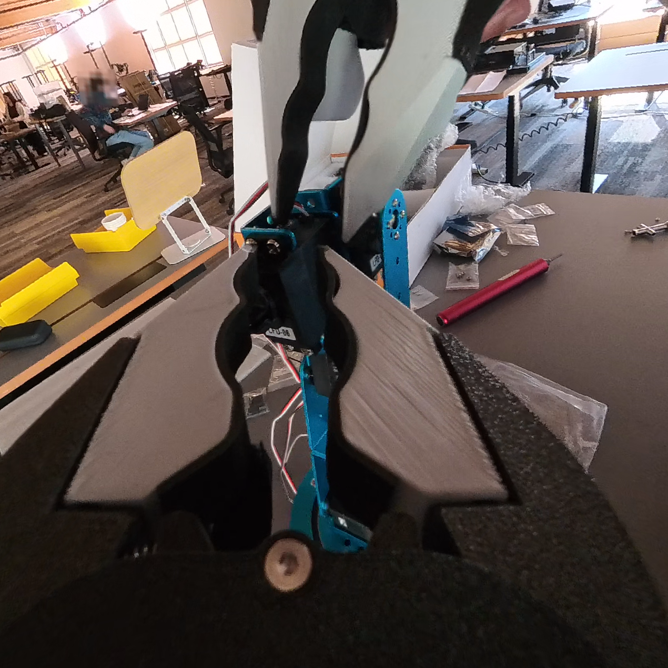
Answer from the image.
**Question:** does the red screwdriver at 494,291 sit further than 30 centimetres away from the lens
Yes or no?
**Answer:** yes

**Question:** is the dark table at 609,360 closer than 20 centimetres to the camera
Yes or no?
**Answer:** no

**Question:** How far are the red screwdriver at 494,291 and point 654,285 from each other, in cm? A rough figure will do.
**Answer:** They're about 17 centimetres apart.

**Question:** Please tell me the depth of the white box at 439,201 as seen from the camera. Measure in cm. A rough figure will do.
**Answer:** Its depth is about 64 centimetres.

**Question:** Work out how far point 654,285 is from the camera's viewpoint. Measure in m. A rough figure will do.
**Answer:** Around 0.51 metres.

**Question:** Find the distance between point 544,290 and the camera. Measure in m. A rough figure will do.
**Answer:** Roughly 0.54 metres from the viewpoint.

